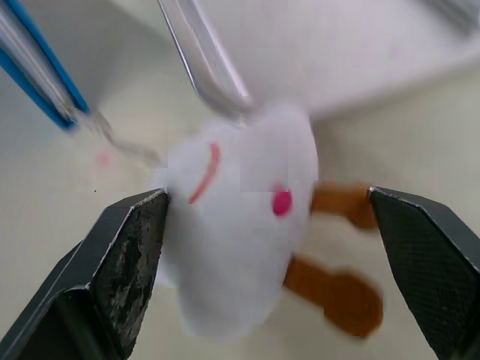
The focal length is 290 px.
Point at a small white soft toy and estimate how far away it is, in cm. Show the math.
Pixel: (240, 224)
Edges: (234, 125), (243, 334)
Size in pixels = sqrt((243 - 234)**2 + (334 - 125)**2) = 209 px
Actual size ~ 7.0 cm
Depth = focal length * actual size / size in pixels = 290 * 7.0 / 209 = 9.7 cm
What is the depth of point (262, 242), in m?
0.091
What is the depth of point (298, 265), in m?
0.096
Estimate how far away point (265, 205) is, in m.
0.090
